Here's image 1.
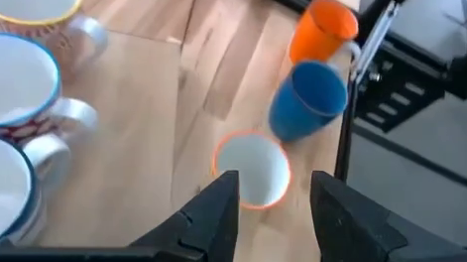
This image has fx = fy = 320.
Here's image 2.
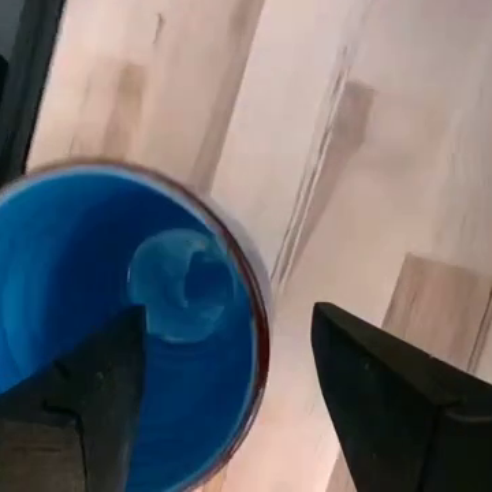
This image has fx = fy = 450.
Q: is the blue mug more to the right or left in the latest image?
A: left
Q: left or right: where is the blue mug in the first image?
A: right
